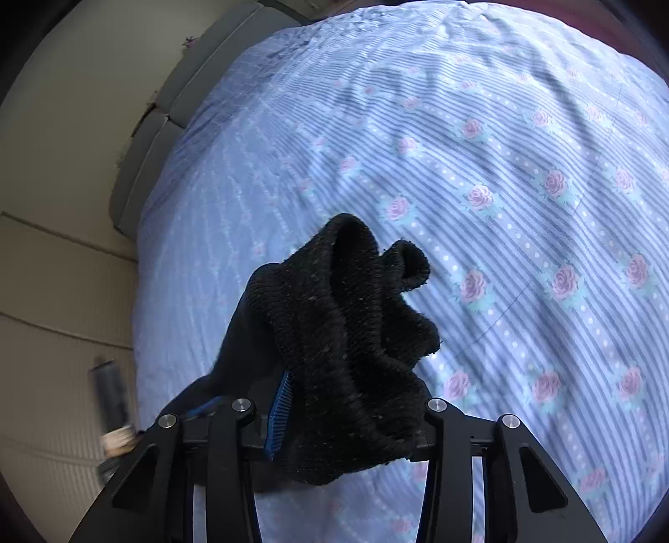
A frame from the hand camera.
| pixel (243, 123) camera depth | 54.9 cm |
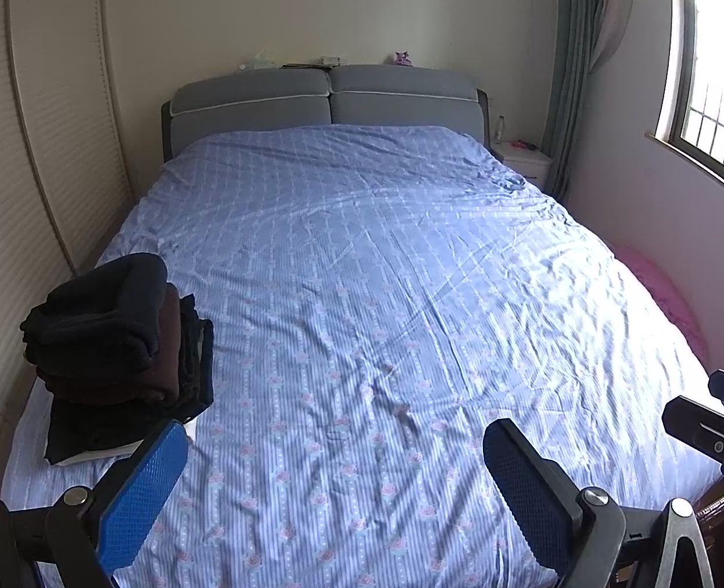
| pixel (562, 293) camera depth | 81.5 cm |
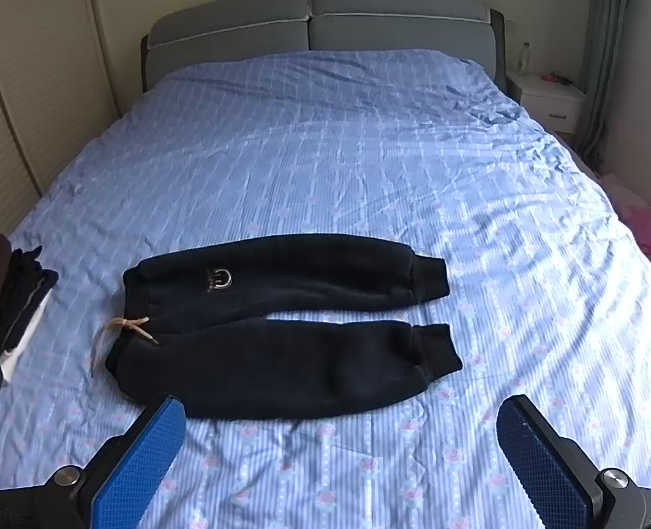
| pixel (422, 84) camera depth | 126.3 cm |
